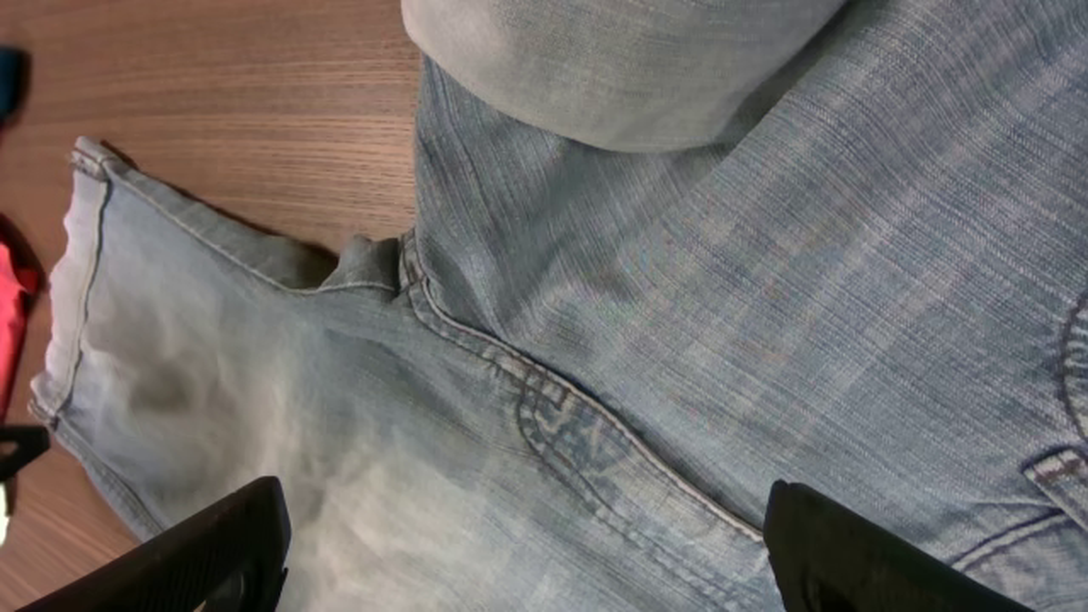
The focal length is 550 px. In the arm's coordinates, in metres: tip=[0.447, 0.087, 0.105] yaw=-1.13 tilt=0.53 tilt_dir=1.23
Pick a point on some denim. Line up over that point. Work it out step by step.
Denim: pixel (667, 328)
Where the gripper would land: (661, 384)
Offset right in the image ≈ 0.002 m
Offset up in the image ≈ 0.021 m
Image right, in the arm's axes = (cos(yaw), sin(yaw)) = (cos(-1.13), sin(-1.13)) = (0.427, -0.904)
Image up, in the arm's axes = (-sin(yaw), cos(yaw)) = (0.904, 0.427)
Move = offset right × image right + offset up × image up = 0.002 × (0.427, -0.904) + 0.021 × (0.904, 0.427) = (0.020, 0.007) m
New position = tip + move = (0.447, 0.087) + (0.020, 0.007) = (0.467, 0.094) m
Length of the move = √(0.020² + 0.007²) = 0.021 m
Lined up to begin with (within 0.02 m)? 0.021 ≥ 0.02, so no
